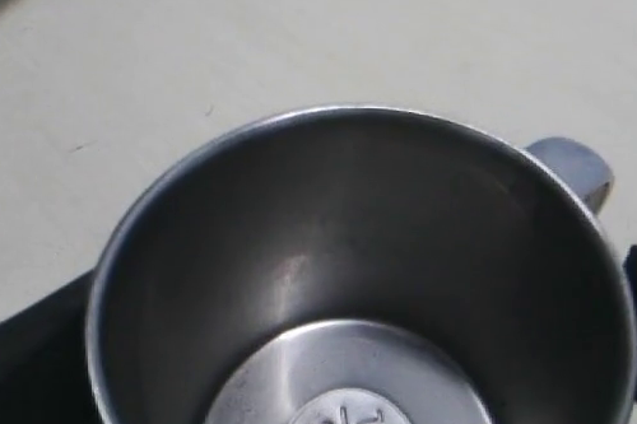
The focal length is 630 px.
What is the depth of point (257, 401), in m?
0.124
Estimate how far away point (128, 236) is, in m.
0.103
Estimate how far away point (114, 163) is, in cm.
22.0
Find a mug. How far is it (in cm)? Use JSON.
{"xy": [352, 293], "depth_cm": 13.6}
